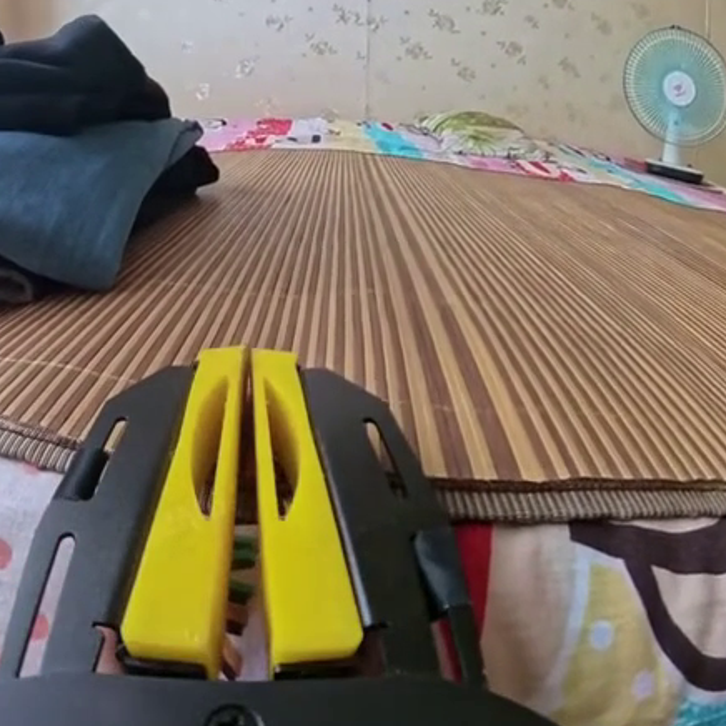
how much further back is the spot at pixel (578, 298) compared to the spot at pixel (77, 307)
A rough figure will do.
8 cm
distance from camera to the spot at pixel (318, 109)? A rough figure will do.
166 cm
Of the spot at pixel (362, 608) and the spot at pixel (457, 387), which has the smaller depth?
The spot at pixel (362, 608)
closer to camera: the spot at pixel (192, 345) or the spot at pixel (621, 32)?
The spot at pixel (192, 345)
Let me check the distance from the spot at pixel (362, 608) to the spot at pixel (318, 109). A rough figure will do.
189 cm
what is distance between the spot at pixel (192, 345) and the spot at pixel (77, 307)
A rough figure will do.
9 cm
